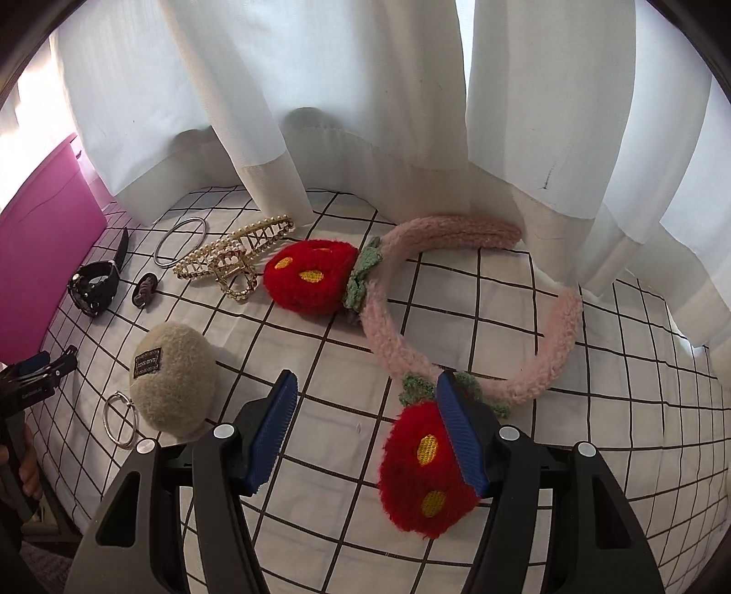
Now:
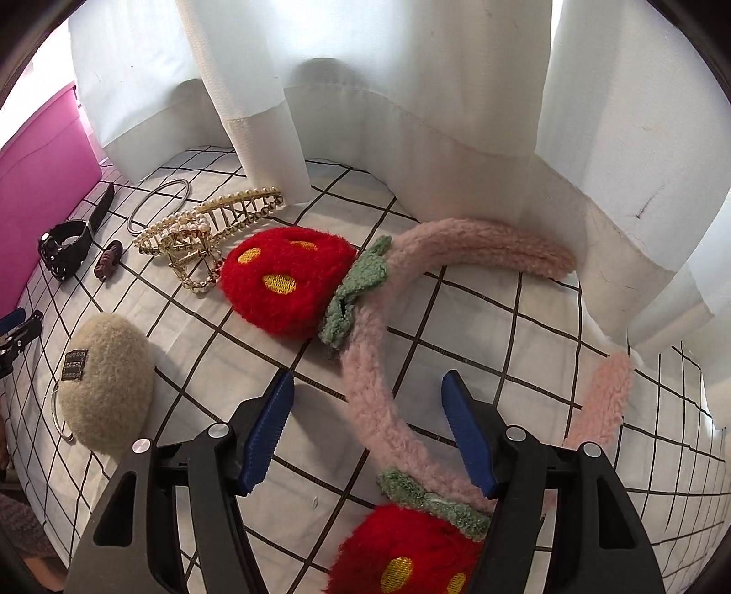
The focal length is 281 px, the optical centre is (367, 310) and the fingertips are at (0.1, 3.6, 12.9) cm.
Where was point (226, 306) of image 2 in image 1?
[265, 305]
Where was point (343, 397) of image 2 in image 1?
[365, 348]
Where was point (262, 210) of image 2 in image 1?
[278, 233]
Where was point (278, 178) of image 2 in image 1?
[287, 207]
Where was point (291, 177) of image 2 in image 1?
[297, 205]
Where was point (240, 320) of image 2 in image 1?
[280, 312]
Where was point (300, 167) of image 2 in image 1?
[303, 197]
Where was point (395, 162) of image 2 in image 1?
[373, 184]
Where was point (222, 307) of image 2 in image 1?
[262, 306]
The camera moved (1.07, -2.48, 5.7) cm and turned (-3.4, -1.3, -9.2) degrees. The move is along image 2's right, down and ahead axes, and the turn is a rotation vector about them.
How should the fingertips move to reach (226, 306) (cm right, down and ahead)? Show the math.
Same point in image 1: (265, 305)
Lens distortion: too large to triangulate
Depth ≈ 14.1 cm
Right of the camera ≈ -7.8 cm
Down from the camera ≈ -0.2 cm
From the fingertips = (right, down, depth) - fingertips = (-7.8, -0.2, 14.1) - (0.1, 3.6, 12.9) = (-7.9, -3.8, 1.2) cm
Between the fingers? no
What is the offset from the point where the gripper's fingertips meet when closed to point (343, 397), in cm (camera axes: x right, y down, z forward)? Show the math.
Same point in image 1: (365, 348)
Lens distortion: small
Corrected for the turn = (365, 348) rotated by (3.4, 1.3, 9.2) degrees = (367, 331)
Shift in y = 331 - 397 = -66 px
Pixels from centre = 331 - 310 = 21 px
Depth = (focal length * move down - pixels from centre * move ahead) / shift = (281 * (-2.48) - 21 * 5.7) / (-66) = (-696.88 - 119.7) / (-66) = -816.58 / (-66) = 12.4 cm
Right of the camera = (x - centre x) * depth / focal length = (343 - 367) * 12.4 / 281 = -1.1 cm
Down from the camera = (y - centre y) * depth / focal length = (397 - 310) * 12.4 / 281 = 3.8 cm
From the fingertips = (right, down, depth) - fingertips = (-1.1, 3.8, 12.4) - (0.1, 3.6, 12.9) = (-1.2, 0.2, -0.5) cm
Between the fingers? yes
